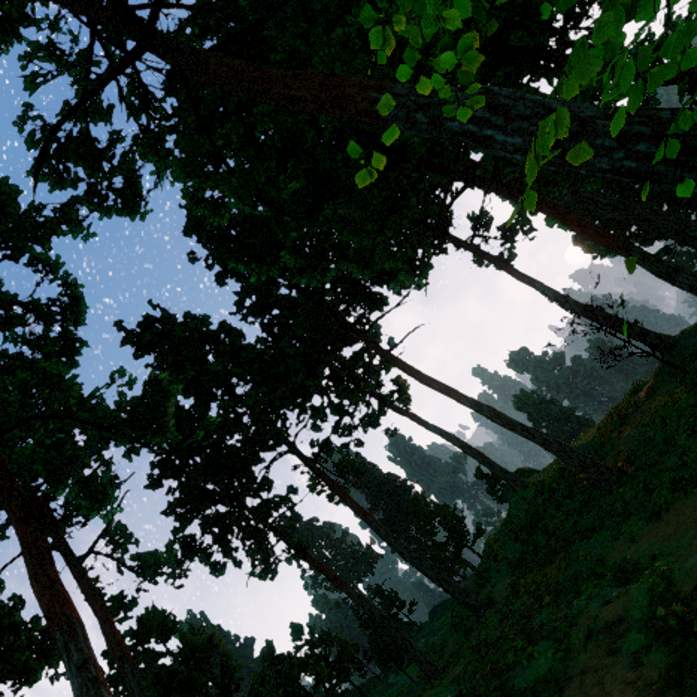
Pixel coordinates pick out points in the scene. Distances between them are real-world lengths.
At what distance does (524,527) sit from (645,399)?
9.75 m

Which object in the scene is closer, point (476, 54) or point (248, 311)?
point (476, 54)

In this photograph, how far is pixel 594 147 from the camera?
5.28 meters

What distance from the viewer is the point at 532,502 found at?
30043 millimetres

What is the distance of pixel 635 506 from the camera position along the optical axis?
19.5 m

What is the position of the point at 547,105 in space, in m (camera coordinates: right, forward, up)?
(2.08, 5.60, 2.57)

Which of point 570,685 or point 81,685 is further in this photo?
point 570,685

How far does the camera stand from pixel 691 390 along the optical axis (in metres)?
21.3

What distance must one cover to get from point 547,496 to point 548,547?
4648 mm

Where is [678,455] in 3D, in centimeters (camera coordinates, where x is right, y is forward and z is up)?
(1226, 1892, -416)

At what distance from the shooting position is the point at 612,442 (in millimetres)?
25980

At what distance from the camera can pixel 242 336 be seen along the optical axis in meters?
35.5

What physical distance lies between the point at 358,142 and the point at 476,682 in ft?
59.5

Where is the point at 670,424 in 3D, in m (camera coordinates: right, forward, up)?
(13.11, 20.80, -3.27)

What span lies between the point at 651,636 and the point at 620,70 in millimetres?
12116

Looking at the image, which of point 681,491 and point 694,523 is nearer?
point 694,523

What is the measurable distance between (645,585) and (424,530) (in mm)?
42917

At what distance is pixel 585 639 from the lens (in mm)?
12197

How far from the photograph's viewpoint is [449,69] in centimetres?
167

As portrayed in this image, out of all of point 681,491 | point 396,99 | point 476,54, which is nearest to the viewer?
point 476,54

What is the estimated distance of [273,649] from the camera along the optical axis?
34.5 metres

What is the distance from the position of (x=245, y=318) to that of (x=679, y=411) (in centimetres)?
3330

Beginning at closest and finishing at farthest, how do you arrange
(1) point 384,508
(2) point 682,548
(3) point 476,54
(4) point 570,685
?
(3) point 476,54
(4) point 570,685
(2) point 682,548
(1) point 384,508
